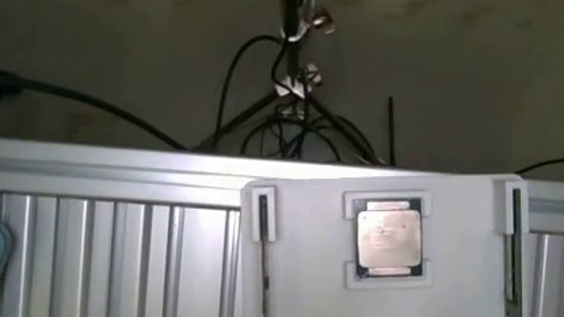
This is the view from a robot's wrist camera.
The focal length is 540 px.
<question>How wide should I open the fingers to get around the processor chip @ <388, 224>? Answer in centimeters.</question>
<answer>4.2 cm.</answer>
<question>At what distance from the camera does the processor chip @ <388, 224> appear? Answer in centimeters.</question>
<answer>35.1 cm.</answer>
